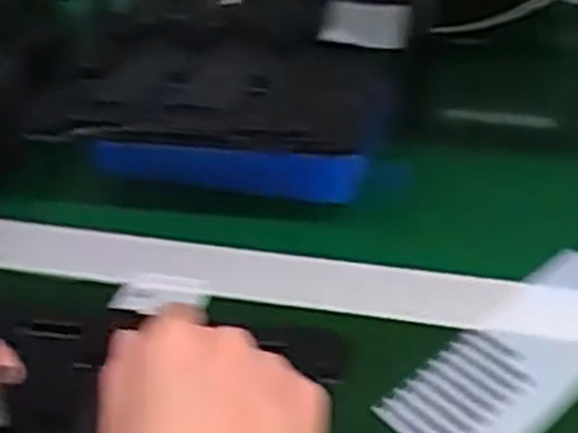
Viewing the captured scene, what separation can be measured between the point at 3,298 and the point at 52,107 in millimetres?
129

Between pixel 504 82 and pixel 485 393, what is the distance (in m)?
0.39

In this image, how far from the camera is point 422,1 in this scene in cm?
70.2

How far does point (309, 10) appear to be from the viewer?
72.8 centimetres

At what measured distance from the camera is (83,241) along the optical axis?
582 millimetres

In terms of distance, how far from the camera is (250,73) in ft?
1.86

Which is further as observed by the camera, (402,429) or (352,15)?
(352,15)

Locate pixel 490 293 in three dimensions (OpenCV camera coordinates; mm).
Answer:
(113, 43, 491)

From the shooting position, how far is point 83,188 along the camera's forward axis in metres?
0.58

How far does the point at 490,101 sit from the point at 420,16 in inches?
4.90

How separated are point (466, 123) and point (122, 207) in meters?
0.40

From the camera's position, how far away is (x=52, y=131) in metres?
0.57

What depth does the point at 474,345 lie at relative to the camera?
46.1cm

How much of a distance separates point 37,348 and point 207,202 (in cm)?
13.8

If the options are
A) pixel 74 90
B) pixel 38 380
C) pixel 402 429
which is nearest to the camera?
pixel 402 429

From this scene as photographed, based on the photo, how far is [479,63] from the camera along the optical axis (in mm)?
717

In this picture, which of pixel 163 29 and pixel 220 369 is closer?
pixel 220 369

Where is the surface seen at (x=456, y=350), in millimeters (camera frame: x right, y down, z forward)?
(89, 71, 462)

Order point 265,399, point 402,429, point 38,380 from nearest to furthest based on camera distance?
point 265,399 < point 402,429 < point 38,380

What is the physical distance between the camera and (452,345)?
46.6 centimetres

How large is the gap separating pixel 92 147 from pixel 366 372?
227 millimetres

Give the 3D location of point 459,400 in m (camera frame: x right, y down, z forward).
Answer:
(0.085, 0.093, 0.437)

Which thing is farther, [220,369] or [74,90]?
[74,90]
